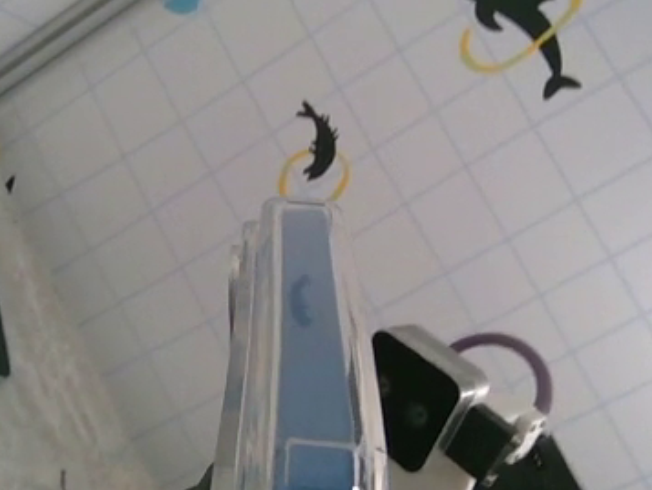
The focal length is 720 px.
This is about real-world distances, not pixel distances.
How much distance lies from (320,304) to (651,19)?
0.763m

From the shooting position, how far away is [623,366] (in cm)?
73.9

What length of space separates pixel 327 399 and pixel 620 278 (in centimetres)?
73.4

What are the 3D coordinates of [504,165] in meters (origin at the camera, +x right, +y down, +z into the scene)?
(0.184, -0.082, 0.753)

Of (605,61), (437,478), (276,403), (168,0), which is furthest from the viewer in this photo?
(168,0)

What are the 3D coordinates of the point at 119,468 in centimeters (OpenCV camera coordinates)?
(-20.3, 22.0, 69.0)

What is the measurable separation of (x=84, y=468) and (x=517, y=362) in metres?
0.442

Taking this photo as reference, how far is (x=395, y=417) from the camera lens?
0.872ft

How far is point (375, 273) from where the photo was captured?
0.774 metres

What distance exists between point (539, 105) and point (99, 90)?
0.488m

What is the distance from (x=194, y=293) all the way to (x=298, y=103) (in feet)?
0.791

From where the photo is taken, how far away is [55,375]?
0.671 meters

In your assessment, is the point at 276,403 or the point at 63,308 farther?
the point at 63,308

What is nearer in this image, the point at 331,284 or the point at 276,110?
the point at 331,284

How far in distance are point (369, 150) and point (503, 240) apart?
0.550 feet

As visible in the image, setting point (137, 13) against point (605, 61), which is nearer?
point (605, 61)

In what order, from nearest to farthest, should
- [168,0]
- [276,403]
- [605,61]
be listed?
[276,403], [605,61], [168,0]

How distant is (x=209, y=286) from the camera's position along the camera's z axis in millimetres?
801

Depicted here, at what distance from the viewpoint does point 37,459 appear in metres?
0.586

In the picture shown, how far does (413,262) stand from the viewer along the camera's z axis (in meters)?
0.768

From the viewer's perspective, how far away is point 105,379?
2.684ft

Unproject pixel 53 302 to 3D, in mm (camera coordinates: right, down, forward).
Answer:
(-286, 60, 734)

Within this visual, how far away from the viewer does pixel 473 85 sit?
756mm
